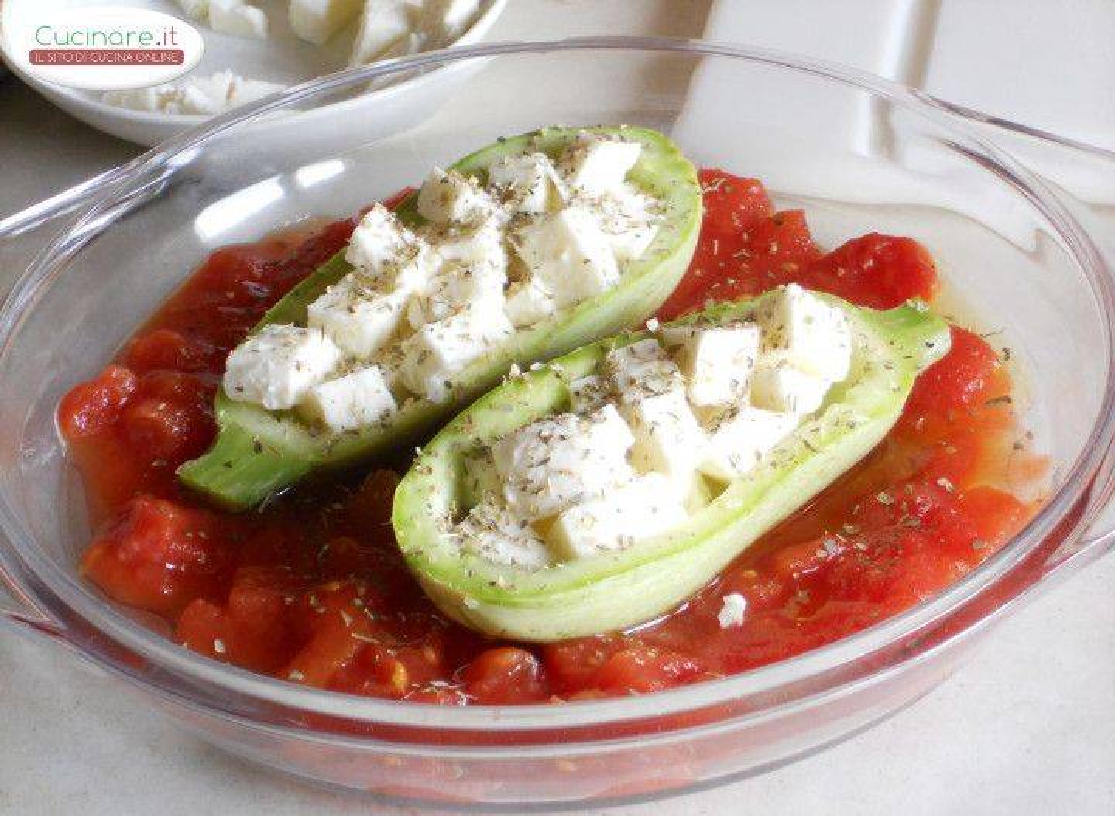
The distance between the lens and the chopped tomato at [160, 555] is 48 centimetres.
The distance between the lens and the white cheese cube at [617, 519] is 44 centimetres.
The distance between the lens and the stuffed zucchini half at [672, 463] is 45 centimetres.
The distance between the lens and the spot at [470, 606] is 44 centimetres.
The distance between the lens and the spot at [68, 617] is 44 centimetres.
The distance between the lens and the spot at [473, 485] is 47 centimetres.
